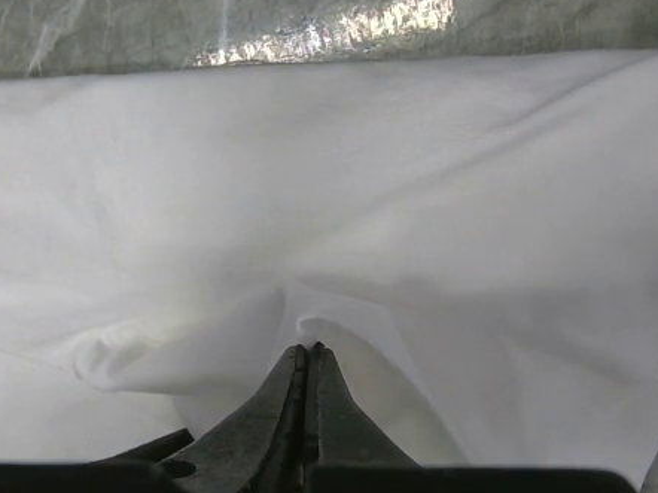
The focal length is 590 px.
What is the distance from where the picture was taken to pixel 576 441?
0.595 ft

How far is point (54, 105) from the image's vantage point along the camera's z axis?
22.4cm

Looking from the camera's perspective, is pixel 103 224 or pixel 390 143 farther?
pixel 103 224

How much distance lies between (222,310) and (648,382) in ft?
0.487

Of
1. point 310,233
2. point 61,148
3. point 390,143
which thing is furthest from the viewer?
point 61,148

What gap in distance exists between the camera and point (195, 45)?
0.192 metres

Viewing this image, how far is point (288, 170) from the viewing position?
0.198 meters

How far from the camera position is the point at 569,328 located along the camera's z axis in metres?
0.169

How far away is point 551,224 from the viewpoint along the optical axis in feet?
0.532

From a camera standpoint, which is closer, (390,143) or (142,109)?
(390,143)

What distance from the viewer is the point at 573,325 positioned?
16.8cm

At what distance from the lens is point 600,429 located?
176 millimetres

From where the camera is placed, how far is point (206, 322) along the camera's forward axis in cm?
23.3

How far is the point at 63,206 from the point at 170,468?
0.660 feet

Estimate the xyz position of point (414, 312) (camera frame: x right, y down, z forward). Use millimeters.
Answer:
(28, 21, 190)

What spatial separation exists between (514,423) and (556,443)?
14 millimetres

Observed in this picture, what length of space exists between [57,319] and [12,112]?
0.306 ft

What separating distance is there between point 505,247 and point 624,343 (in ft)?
0.142

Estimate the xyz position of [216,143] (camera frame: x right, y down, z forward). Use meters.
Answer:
(-0.039, -0.036, 0.208)

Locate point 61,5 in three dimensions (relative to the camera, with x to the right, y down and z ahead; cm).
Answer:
(-9.3, -8.4, 20.9)

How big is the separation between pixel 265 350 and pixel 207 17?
0.118 meters

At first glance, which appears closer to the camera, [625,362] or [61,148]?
[625,362]

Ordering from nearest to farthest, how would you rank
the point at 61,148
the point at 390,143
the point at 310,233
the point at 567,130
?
the point at 567,130, the point at 390,143, the point at 310,233, the point at 61,148
